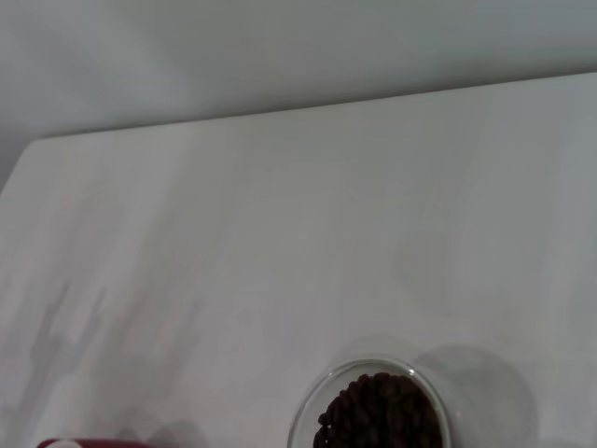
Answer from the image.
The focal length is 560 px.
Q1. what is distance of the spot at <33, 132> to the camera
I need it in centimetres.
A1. 79.4 centimetres

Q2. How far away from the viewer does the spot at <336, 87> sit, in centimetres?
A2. 48.5 centimetres

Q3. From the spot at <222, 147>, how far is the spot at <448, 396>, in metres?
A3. 0.329 metres

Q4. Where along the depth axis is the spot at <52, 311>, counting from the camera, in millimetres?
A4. 593 millimetres

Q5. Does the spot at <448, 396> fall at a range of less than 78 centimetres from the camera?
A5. Yes

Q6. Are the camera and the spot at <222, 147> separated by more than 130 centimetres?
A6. No

